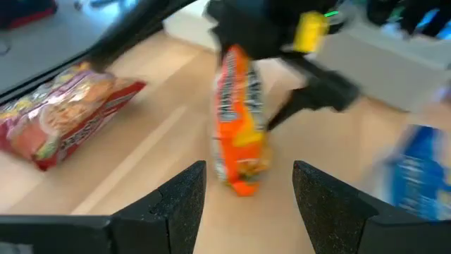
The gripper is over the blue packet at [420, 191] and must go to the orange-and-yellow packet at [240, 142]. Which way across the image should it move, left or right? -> left
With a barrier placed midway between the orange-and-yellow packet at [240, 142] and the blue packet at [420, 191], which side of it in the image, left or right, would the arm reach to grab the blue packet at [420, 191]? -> right
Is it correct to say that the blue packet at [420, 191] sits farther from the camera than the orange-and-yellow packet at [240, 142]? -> no
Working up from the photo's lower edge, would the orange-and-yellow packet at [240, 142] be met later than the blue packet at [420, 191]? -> yes
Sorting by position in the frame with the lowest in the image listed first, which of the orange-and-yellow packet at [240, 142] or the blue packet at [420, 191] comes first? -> the blue packet
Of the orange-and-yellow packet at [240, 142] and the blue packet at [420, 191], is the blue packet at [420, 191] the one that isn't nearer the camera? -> no
